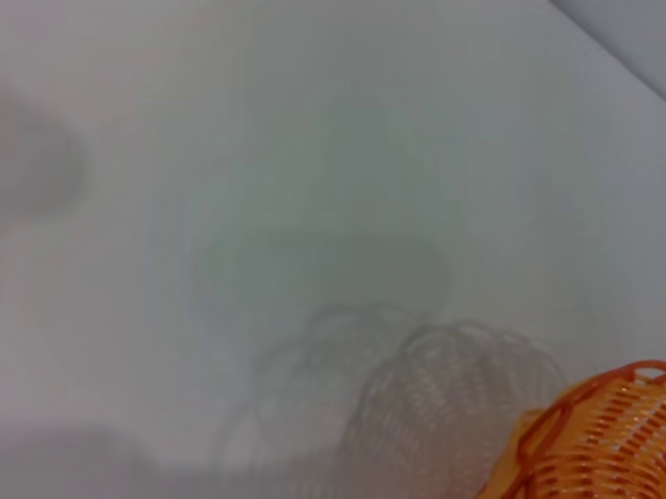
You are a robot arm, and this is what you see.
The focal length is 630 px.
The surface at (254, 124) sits 22 cm from the camera.
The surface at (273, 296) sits 21 cm from the camera.
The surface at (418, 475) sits 23 cm from the camera.
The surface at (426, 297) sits 26 cm from the camera.
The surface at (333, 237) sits 23 cm from the camera.
